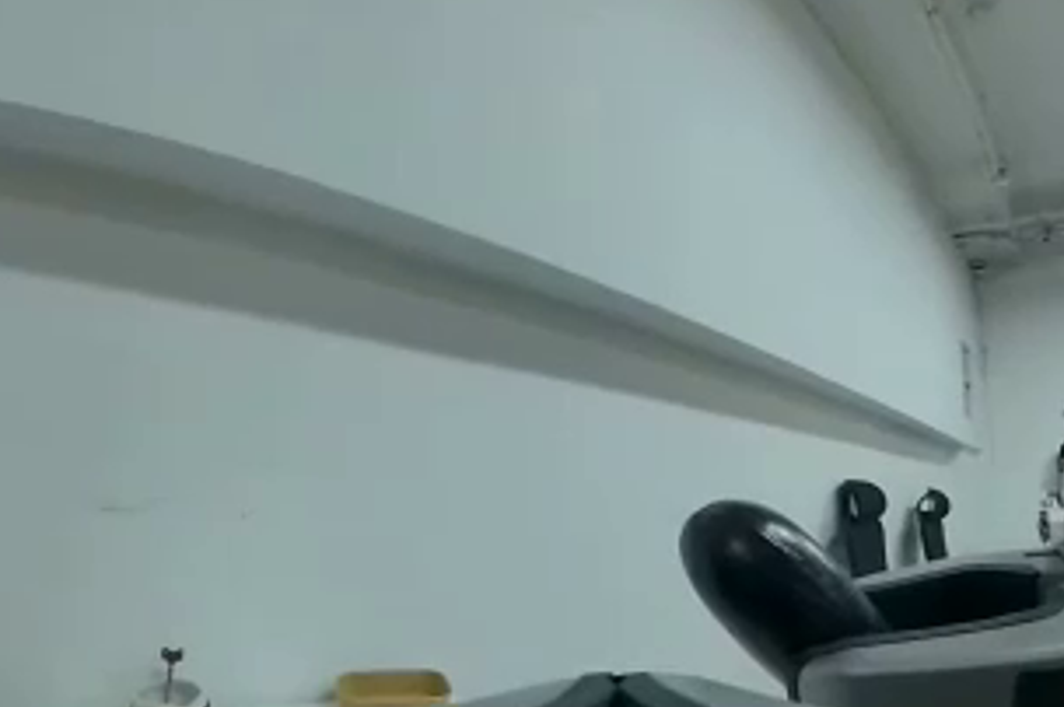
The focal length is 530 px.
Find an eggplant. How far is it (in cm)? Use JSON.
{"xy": [771, 575], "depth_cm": 15.6}
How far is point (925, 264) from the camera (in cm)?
280.1
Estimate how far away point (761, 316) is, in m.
1.390
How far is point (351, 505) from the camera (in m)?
0.792
